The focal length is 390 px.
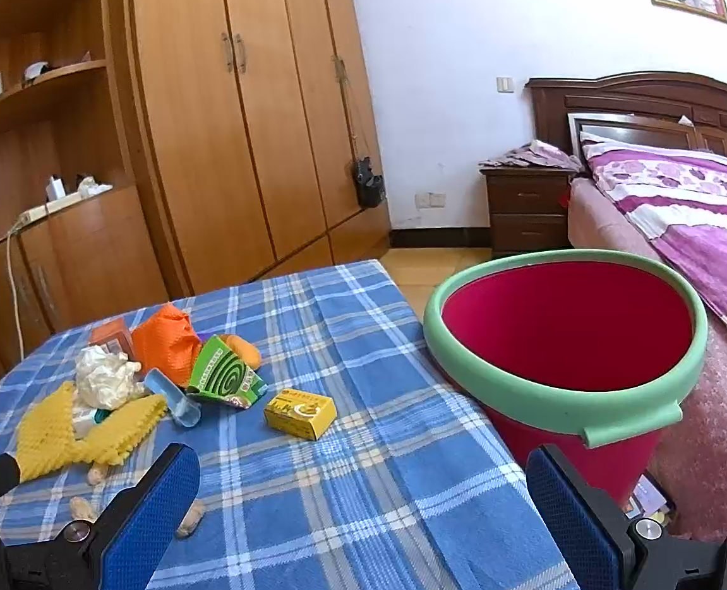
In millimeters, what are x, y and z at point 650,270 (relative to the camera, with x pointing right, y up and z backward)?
(278, 32, -304)

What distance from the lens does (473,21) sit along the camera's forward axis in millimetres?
1733

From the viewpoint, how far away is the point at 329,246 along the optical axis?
172.2 cm

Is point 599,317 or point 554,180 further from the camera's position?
point 554,180

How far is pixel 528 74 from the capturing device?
1758 mm

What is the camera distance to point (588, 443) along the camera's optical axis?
0.192 meters

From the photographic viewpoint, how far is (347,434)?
237 millimetres

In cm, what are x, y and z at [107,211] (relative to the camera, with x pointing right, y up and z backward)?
(-64.5, 22.7, -82.0)

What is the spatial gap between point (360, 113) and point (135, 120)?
1.379 meters

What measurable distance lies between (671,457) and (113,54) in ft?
4.705

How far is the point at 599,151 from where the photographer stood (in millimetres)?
1549

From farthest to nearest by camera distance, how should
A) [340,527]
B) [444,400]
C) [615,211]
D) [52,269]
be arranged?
[615,211], [52,269], [444,400], [340,527]

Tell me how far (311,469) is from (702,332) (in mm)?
291

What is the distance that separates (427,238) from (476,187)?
446 millimetres

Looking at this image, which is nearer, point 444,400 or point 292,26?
point 444,400

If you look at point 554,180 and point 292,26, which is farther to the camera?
point 554,180

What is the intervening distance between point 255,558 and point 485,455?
136mm

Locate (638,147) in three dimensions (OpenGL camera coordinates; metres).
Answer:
(1.332, 0.765, -1.465)

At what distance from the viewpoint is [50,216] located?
0.703 m

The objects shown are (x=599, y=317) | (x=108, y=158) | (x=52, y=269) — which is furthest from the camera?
(x=108, y=158)

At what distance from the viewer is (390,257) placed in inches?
91.16

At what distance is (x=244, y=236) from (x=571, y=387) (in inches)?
41.10

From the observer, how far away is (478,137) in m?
2.016
